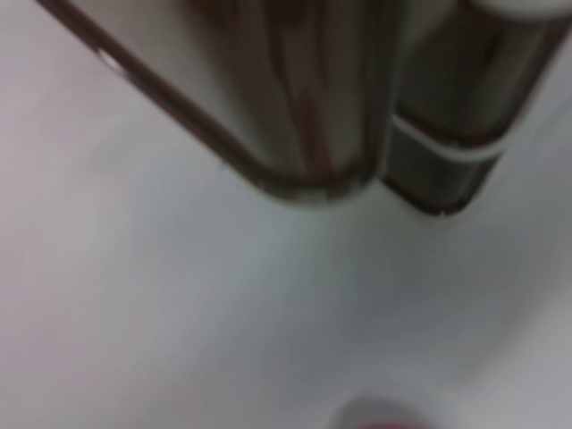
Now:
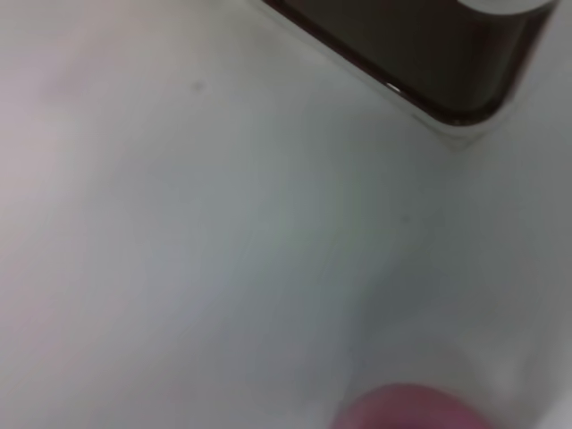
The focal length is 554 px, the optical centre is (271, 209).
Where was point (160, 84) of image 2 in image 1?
[195, 167]
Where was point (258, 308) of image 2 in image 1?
[269, 358]
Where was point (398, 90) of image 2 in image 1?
[389, 185]
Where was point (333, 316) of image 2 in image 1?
[331, 367]
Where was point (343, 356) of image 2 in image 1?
[339, 401]
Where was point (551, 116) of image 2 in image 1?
[512, 211]
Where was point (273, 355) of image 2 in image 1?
[280, 398]
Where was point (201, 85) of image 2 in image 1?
[229, 169]
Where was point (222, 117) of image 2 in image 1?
[245, 197]
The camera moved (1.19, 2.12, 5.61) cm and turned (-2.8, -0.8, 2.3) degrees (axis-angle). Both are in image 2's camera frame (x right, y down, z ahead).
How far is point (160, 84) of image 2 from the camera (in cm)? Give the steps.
Same point in image 1: (195, 167)
Lens distortion: small
Without the rotation = (195, 167) rotated by (2.8, 0.8, -2.3) degrees = (200, 143)
Disparity in y = 143 - 84 = 59 px
Pixels from centre = 143 - 209 = -66 px
Depth = (focal length * move down - pixels from centre * move ahead) / disparity = (554 * 2.12 - (-66) * 5.61) / 59 = (1174.48 - (-370.26)) / 59 = 1544.74 / 59 = 26.2 cm
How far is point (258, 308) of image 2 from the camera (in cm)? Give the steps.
Same point in image 1: (269, 358)
Lens distortion: small
Without the rotation = (269, 358) rotated by (2.8, 0.8, -2.3) degrees = (282, 329)
Disparity in x = 282 - 258 = 24 px
Pixels from centre = 282 - 271 = 11 px
Depth = (focal length * move right - pixels from centre * move ahead) / disparity = (554 * 1.19 - 11 * 5.61) / 24 = (659.26 - 61.71) / 24 = 597.55 / 24 = 24.9 cm
